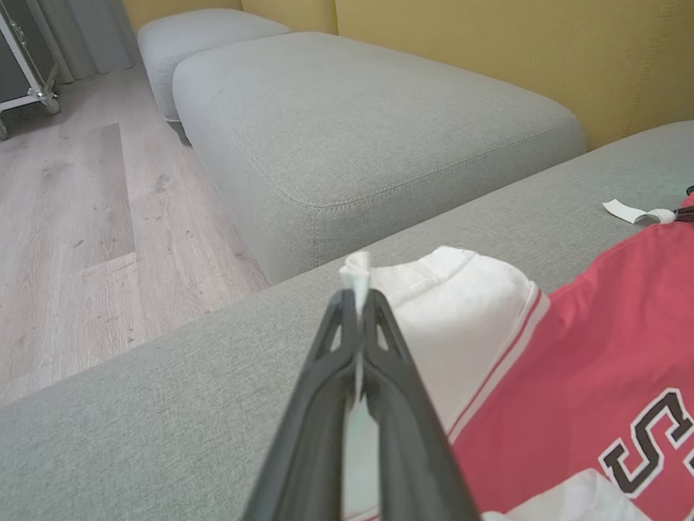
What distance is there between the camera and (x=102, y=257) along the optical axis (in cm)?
102.5

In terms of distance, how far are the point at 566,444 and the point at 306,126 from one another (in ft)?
1.846

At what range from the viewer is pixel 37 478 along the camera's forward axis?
21.7 cm

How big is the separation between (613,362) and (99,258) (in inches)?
45.18

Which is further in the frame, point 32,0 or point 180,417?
point 32,0

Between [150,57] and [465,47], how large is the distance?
1.211 m

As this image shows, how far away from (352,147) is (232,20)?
154.1cm

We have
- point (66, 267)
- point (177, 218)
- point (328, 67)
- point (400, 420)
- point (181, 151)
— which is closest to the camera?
point (400, 420)

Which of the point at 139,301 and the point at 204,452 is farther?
the point at 139,301

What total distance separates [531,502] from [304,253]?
394mm

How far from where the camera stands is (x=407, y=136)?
566mm

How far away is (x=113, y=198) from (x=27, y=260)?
322 mm

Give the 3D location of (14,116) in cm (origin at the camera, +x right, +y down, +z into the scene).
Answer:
(-184.0, -79.8, 210.5)

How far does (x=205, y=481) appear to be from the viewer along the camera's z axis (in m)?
0.199

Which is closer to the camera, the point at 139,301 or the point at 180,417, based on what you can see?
the point at 180,417

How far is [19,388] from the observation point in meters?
0.714

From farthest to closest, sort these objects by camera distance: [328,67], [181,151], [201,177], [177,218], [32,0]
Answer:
[32,0] > [181,151] > [201,177] > [177,218] > [328,67]

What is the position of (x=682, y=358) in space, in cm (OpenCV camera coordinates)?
(19.1, 5.6, 20.6)

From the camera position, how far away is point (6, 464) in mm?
229

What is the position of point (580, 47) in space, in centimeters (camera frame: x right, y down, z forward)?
(40.3, -36.8, 64.6)

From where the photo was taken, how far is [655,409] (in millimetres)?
191

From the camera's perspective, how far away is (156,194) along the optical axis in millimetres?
1264

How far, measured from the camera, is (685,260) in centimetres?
27.0
